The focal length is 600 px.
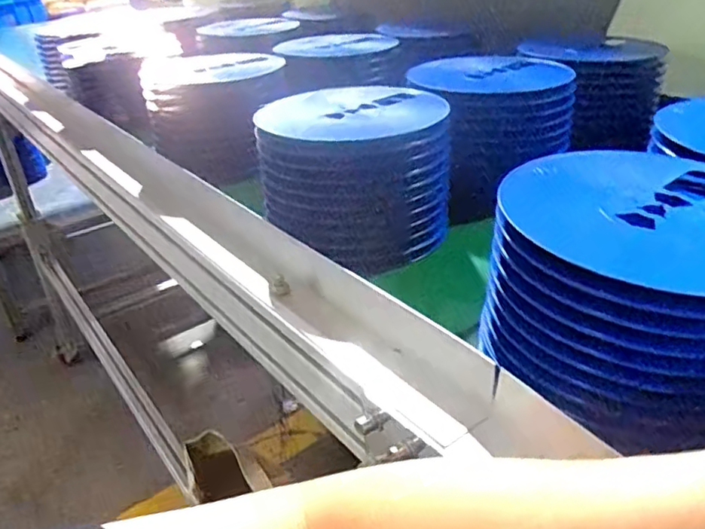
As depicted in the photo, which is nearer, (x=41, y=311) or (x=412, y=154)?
(x=412, y=154)

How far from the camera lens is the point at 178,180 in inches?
24.85

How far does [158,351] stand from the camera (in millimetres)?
2261

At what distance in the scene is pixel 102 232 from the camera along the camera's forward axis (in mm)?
2194

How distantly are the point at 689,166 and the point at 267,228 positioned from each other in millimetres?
325

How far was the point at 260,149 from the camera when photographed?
0.537 meters

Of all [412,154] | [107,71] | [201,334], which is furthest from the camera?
[201,334]

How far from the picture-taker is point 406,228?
0.517 metres

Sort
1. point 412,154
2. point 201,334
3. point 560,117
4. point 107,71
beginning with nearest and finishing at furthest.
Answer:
point 412,154
point 560,117
point 107,71
point 201,334

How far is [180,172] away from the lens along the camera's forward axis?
63.2 cm

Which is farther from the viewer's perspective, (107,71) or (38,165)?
(38,165)

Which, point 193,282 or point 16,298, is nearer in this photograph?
point 193,282

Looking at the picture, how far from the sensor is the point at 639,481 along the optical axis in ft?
0.809

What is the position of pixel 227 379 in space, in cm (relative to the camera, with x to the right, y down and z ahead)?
(-47.0, 43.1, 224.2)

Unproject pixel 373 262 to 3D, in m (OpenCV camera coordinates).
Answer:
(0.019, -0.002, 0.530)

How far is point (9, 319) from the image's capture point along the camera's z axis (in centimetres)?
240.6

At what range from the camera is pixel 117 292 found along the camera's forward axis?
2295 millimetres

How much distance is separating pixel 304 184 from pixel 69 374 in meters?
2.124

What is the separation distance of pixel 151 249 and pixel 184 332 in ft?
5.179

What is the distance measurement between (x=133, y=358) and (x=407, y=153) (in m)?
2.038

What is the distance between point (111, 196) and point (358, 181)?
17.37 inches

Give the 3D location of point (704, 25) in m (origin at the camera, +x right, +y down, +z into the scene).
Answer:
(0.467, -0.316, 0.794)

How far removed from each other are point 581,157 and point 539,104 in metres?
0.192
